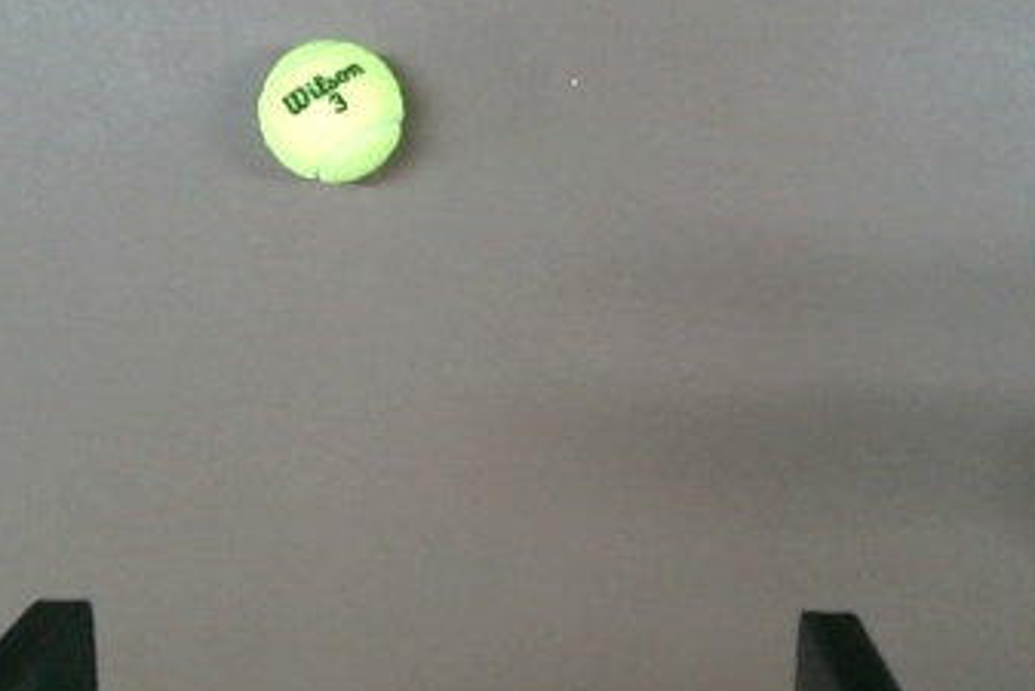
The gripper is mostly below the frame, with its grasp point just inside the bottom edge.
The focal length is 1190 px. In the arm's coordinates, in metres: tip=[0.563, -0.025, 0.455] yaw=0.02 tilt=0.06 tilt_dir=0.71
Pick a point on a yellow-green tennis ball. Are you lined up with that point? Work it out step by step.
Yellow-green tennis ball: pixel (333, 99)
Spot straight below the gripper: (463, 305)
Error right in the image ≈ -0.058 m
Error up in the image ≈ 0.104 m
Image right, in the arm's axes = (cos(yaw), sin(yaw)) = (cos(0.02), sin(0.02)) = (1.000, 0.020)
Image up, in the arm's axes = (-sin(yaw), cos(yaw)) = (-0.020, 1.000)
Move = error right × image right + error up × image up = -0.058 × (1.000, 0.020) + 0.104 × (-0.020, 1.000) = (-0.060, 0.103) m
New position = tip + move = (0.563, -0.025) + (-0.060, 0.103) = (0.503, 0.078) m
Length of the move = √((-0.060)² + 0.103²) = 0.119 m
Lined up (within 0.02 m)? 0.119 ≥ 0.02, so no
